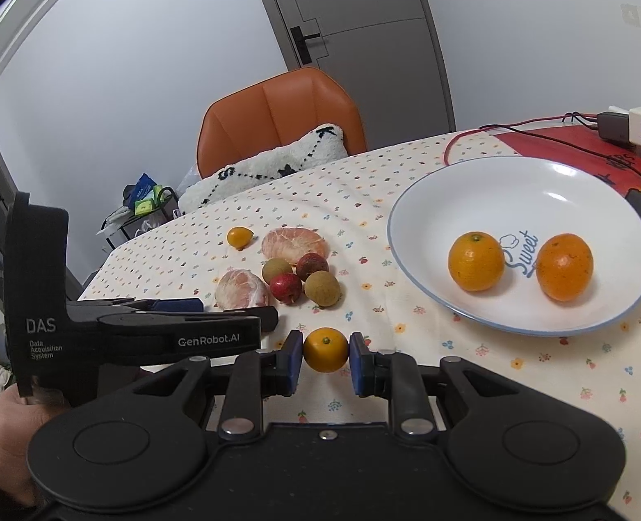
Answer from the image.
**Question:** How far away from the viewer does the surface at (515, 307) sit (cm)?
**Answer:** about 16.4 centimetres

**Question:** Give me the depth of the surface at (537, 127). Use cm.
**Answer:** about 38.3 centimetres

**Question:** What's the z-distance of the surface at (292, 220) from the camera (cm)?
**Answer:** about 35.4 centimetres

**Question:** What distance separates the surface at (205, 42) from the surface at (515, 307) (cm)?
**Answer:** about 192.6 centimetres

**Question:** Along the viewing direction, how far away is the surface at (448, 74) (cm)?
**Answer:** about 141.7 centimetres

